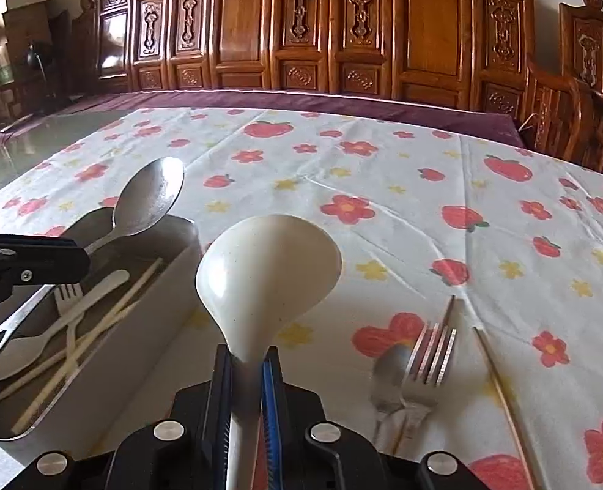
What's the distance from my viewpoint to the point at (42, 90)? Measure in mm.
1459 mm

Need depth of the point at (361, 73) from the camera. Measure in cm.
118.7 cm

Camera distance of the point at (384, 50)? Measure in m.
1.127 m

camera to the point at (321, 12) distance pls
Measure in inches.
45.1 in

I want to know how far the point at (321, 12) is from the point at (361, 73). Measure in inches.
10.4 in

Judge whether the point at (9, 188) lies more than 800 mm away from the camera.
No

